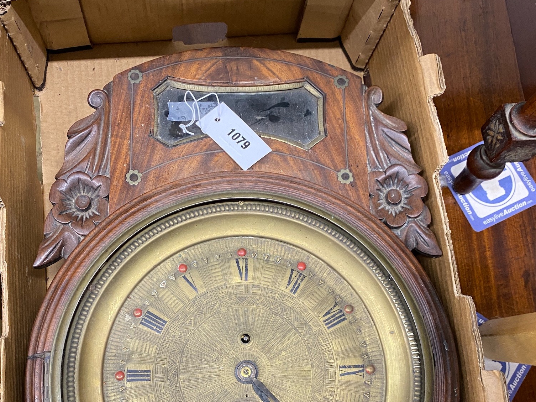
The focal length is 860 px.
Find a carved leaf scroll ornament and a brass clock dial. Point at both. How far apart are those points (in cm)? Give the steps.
Carved leaf scroll ornament: pixel (80, 184), depth ≈ 75.0 cm
Brass clock dial: pixel (242, 382), depth ≈ 72.2 cm
Offset across the image ≈ 22.1 cm
Depth offset = 75.0 - 72.2 = 2.8 cm
Total distance = sqrt(offset across the image^2 + depth offset^2) = sqrt(22.1^2 + 2.8^2) = 22.3 cm
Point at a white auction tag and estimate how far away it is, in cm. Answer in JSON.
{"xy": [234, 136], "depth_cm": 75.6}
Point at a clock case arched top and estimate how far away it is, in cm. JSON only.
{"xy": [178, 156], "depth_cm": 75.1}
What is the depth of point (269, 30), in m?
0.88
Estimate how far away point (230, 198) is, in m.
0.74
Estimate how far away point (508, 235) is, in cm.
89.6
